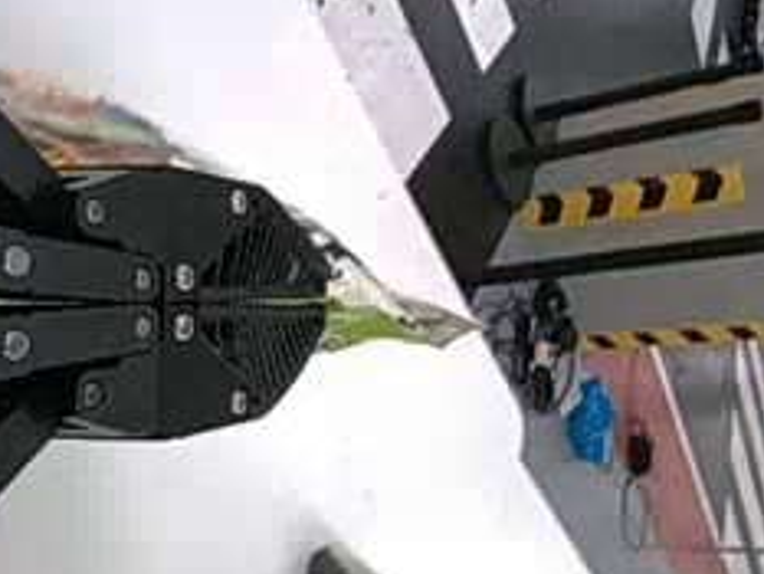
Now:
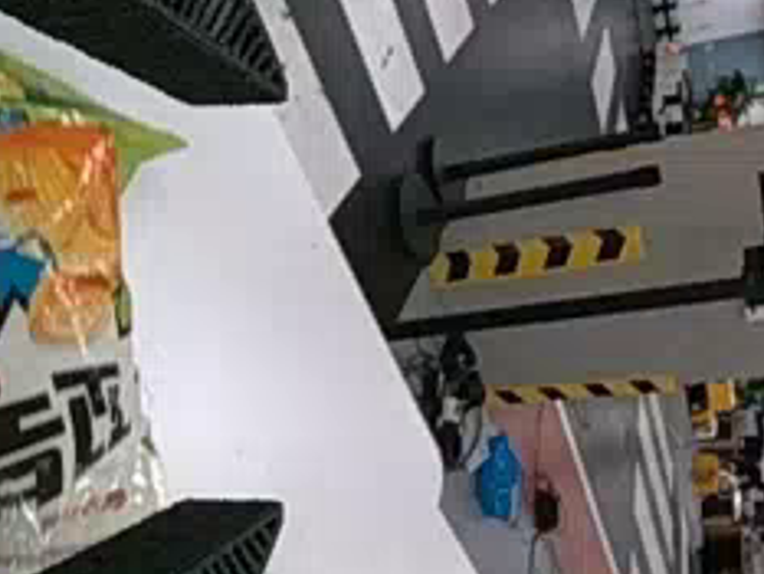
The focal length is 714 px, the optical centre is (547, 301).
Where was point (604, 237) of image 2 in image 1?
[702, 178]
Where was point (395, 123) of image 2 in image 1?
[484, 63]
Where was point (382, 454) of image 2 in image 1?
[457, 411]
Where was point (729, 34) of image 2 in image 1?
out of view
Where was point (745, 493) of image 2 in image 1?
out of view
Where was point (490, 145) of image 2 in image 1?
[583, 84]
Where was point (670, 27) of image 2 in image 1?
out of view
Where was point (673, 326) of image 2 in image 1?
out of view
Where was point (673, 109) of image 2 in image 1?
out of view
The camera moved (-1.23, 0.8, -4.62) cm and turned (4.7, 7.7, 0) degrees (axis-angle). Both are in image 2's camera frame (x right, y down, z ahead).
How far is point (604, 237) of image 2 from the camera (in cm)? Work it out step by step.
Same point in image 1: (702, 178)
Lens distortion: small
With the camera's turn undone = (702, 178) rotated by (-4.7, -7.7, 0) degrees = (603, 239)
Parallax in y = 239 - 237 = 2 px, too small to triangulate
Depth by eye ≈ 245.5 cm
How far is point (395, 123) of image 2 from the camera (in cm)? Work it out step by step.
Same point in image 1: (484, 63)
Lens distortion: small
With the camera's turn undone = (484, 63) rotated by (-4.7, -7.7, 0) degrees = (388, 122)
Parallax in x = 388 - 395 = -7 px, too small to triangulate
Depth by eye ≈ 250.4 cm
